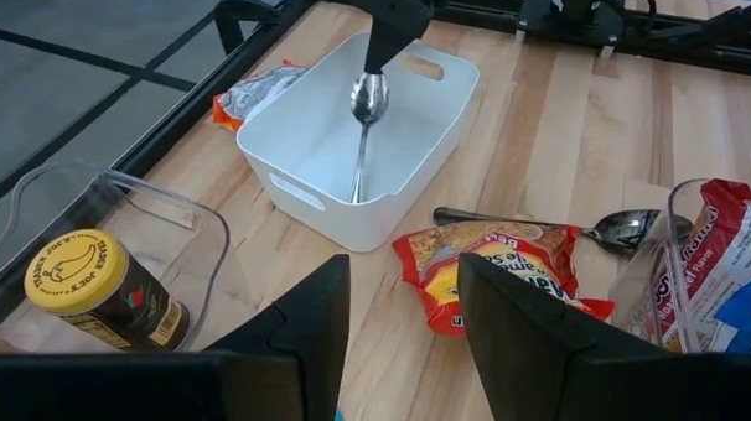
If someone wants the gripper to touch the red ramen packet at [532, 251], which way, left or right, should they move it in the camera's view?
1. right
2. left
1
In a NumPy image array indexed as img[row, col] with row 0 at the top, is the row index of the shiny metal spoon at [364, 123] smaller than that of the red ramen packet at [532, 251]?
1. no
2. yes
2
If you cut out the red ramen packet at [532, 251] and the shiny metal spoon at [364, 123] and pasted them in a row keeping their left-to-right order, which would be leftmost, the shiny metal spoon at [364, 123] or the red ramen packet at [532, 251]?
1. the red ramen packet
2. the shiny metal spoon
2
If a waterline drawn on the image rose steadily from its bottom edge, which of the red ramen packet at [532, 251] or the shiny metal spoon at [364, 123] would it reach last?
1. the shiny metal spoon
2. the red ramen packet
1
